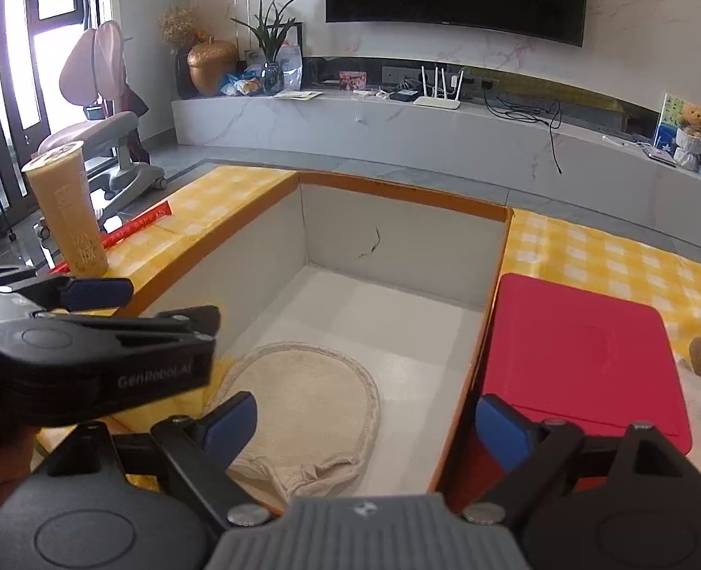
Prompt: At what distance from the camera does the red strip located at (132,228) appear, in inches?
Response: 20.8 inches

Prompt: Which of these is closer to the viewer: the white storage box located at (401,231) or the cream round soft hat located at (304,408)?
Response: The cream round soft hat

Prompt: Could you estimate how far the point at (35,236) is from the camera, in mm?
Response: 1488 millimeters

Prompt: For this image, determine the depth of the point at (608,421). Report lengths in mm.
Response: 147 millimeters

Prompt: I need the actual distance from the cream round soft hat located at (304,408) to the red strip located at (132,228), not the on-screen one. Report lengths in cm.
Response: 41.1 centimeters

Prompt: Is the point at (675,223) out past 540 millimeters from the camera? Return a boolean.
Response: True

